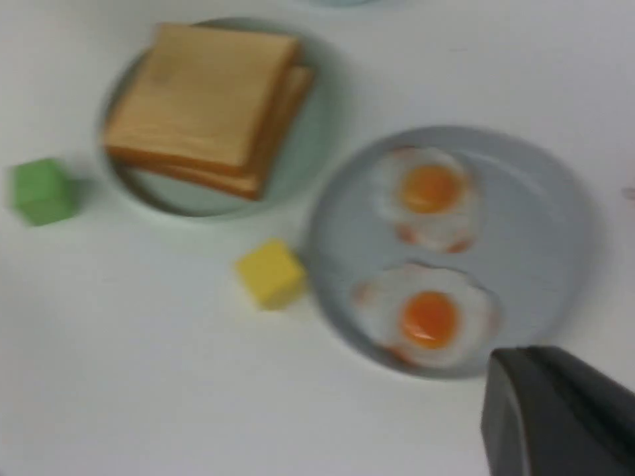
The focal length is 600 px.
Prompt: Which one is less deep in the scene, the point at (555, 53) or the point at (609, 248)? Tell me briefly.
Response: Going with the point at (609, 248).

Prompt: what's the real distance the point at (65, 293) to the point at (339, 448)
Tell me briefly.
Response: 0.223 metres

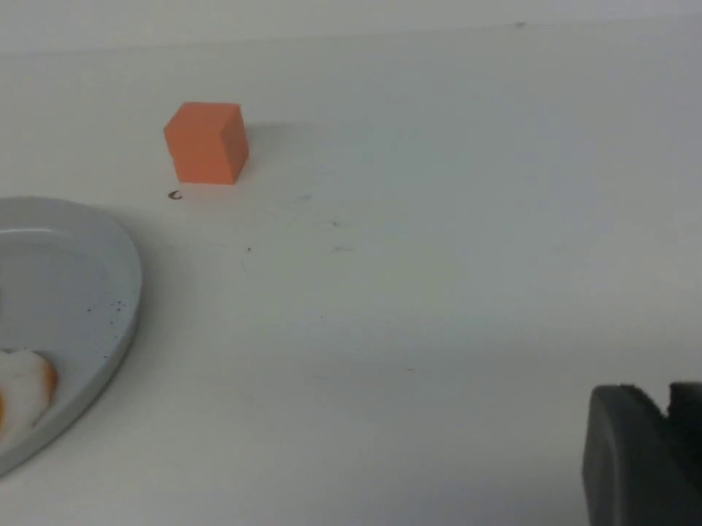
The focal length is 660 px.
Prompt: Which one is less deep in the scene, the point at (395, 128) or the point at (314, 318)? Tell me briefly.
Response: Going with the point at (314, 318).

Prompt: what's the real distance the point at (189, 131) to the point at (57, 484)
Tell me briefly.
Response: 0.205 metres

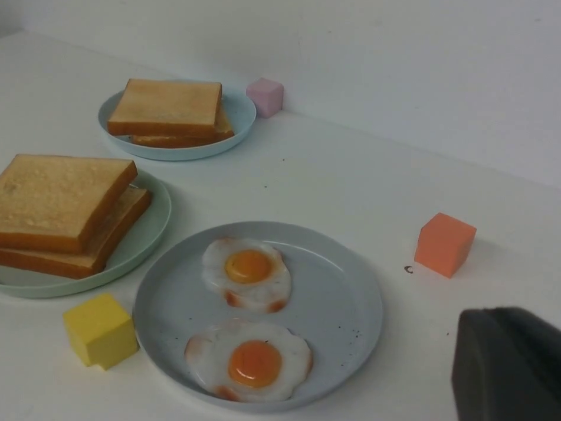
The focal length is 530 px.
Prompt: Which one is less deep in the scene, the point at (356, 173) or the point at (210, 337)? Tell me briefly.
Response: Going with the point at (210, 337).

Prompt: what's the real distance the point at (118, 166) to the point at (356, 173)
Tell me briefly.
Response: 0.252 metres

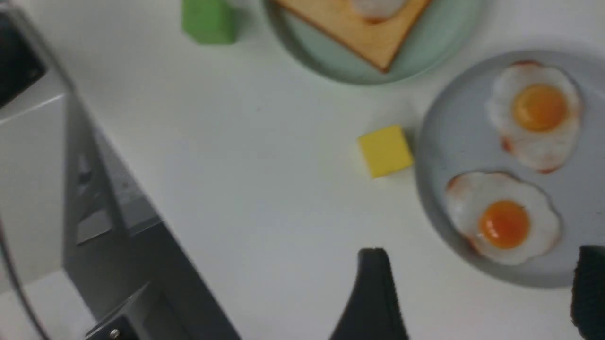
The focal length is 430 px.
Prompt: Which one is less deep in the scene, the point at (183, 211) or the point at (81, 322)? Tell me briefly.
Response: Going with the point at (183, 211).

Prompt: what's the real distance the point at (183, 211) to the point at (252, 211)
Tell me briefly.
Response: 0.065 metres

